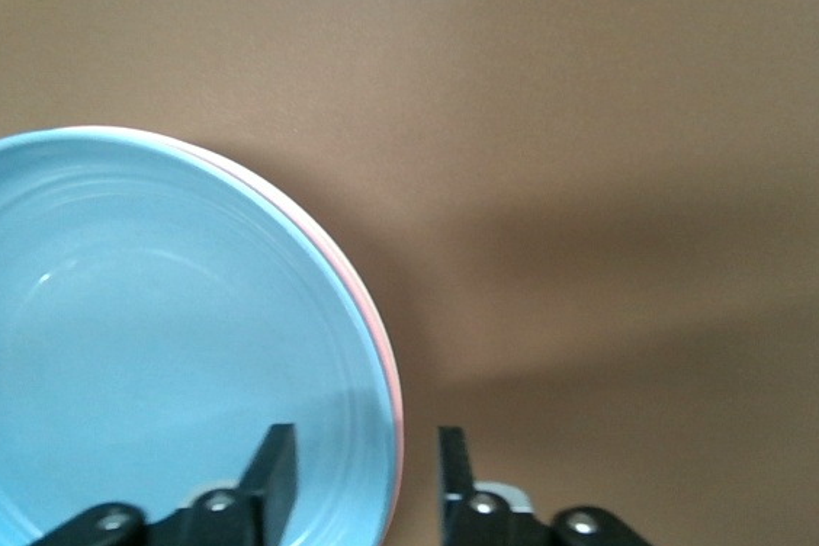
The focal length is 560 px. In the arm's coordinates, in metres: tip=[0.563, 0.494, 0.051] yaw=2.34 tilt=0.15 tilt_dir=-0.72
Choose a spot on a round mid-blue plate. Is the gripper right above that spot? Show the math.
Round mid-blue plate: pixel (138, 314)
Spot straight below the gripper: (379, 433)
Offset right in the image ≈ -0.097 m
Offset up in the image ≈ 0.032 m
Image right, in the arm's axes = (cos(yaw), sin(yaw)) = (cos(2.34), sin(2.34)) = (-0.696, 0.718)
Image up, in the arm's axes = (-sin(yaw), cos(yaw)) = (-0.718, -0.696)
Move = offset right × image right + offset up × image up = -0.097 × (-0.696, 0.718) + 0.032 × (-0.718, -0.696) = (0.045, -0.092) m
New position = tip + move = (0.563, 0.494) + (0.045, -0.092) = (0.608, 0.402) m
Distance to move = √(0.045² + (-0.092)²) = 0.102 m
Lined up (within 0.02 m)? 0.102 ≥ 0.02, so no
